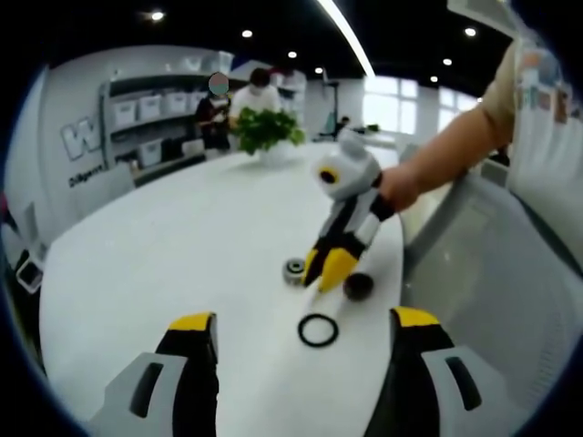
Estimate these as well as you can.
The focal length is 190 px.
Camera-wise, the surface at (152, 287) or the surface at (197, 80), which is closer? surface at (152, 287)
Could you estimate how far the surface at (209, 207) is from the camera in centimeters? 51
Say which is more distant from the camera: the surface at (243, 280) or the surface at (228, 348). surface at (243, 280)
